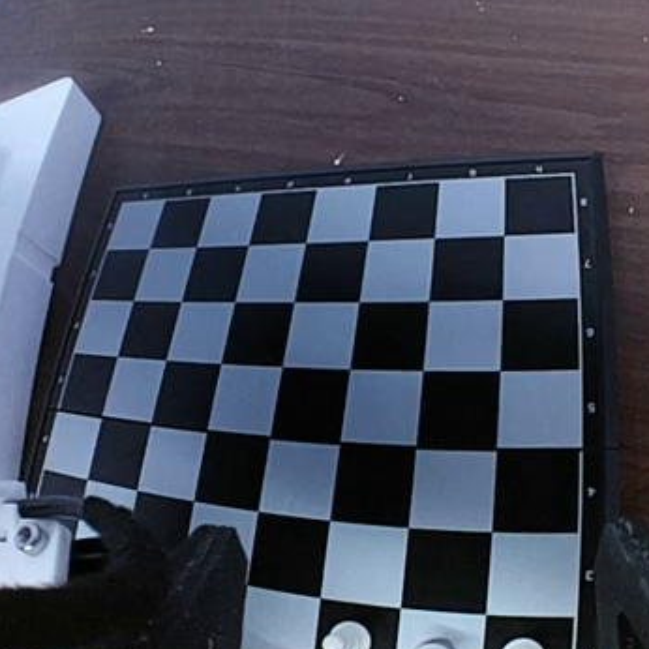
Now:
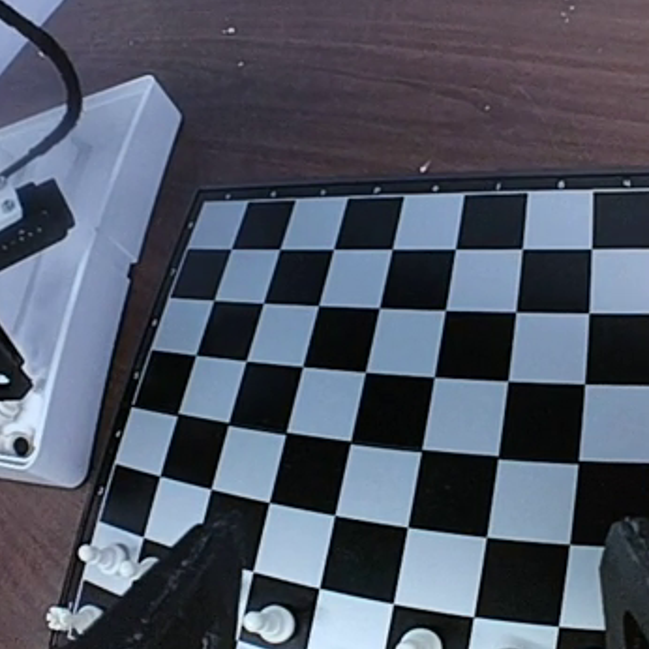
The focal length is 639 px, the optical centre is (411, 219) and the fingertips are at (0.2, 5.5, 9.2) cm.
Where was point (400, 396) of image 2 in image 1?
[317, 389]
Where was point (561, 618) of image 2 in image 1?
[488, 605]
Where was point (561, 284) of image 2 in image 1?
[474, 271]
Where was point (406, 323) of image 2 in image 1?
[321, 316]
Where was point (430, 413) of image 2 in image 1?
[347, 405]
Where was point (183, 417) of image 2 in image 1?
[107, 419]
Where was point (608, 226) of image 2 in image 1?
[520, 212]
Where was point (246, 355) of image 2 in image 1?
[166, 354]
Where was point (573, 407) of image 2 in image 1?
[489, 394]
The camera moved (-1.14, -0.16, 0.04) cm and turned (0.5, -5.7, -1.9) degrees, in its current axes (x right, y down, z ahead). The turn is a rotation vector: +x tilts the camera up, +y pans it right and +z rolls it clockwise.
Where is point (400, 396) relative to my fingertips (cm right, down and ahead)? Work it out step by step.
Same point in image 1: (317, 389)
Lens distortion: too large to triangulate
Depth ≈ 26.4 cm
Right of the camera ≈ -0.5 cm
Down from the camera ≈ 7.5 cm
Offset = (right, down, depth) − fingertips = (-0.5, 7.5, 26.4) − (0.2, 5.5, 9.2) = (-0.7, 2.0, 17.2) cm
Is that point where the fingertips would close? no
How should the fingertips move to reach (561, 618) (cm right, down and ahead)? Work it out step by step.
Same point in image 1: (488, 605)
Lens distortion: too large to triangulate
Depth ≈ 19.4 cm
Right of the camera ≈ 5.4 cm
Down from the camera ≈ 14.3 cm
Offset = (right, down, depth) − fingertips = (5.4, 14.3, 19.4) − (0.2, 5.5, 9.2) = (5.2, 8.8, 10.2) cm
Is that point where the fingertips would close? no
